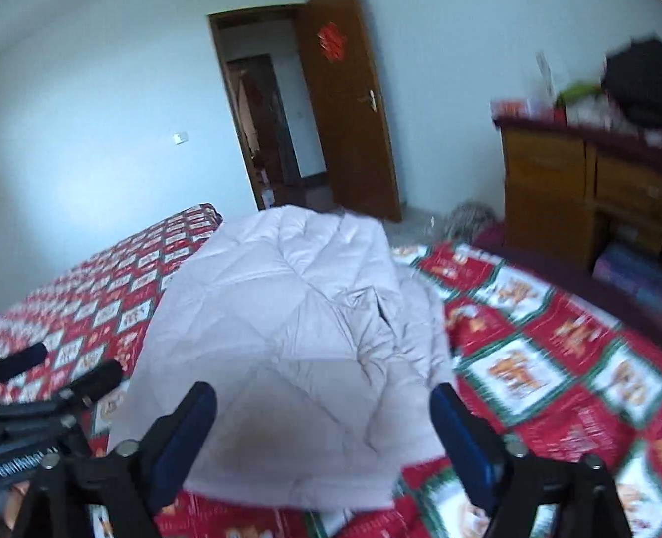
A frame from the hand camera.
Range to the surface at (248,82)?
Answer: 93.6 inches from the camera.
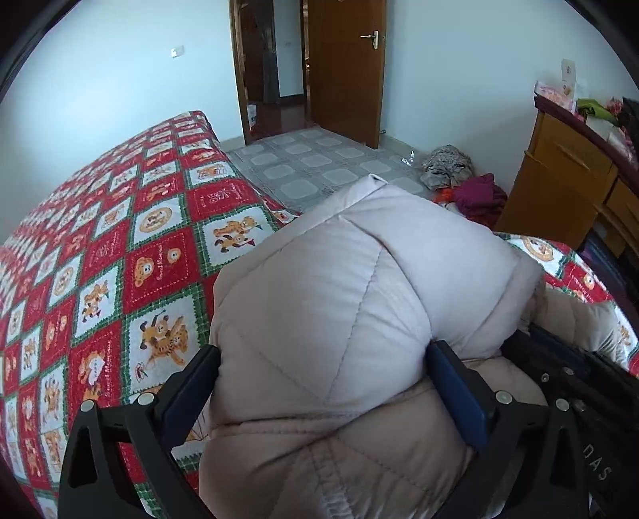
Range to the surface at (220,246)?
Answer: 8.6 inches from the camera.
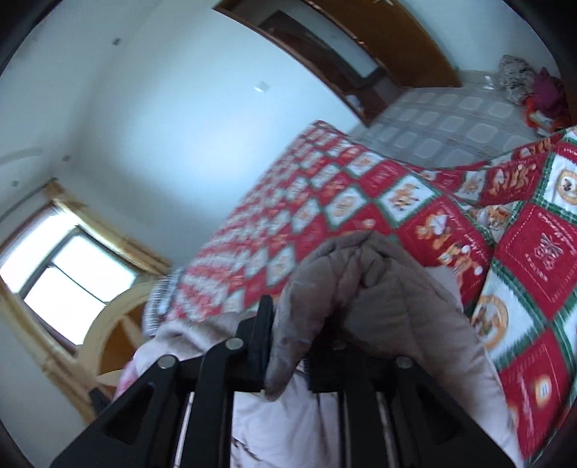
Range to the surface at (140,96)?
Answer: 50.7 inches from the camera.
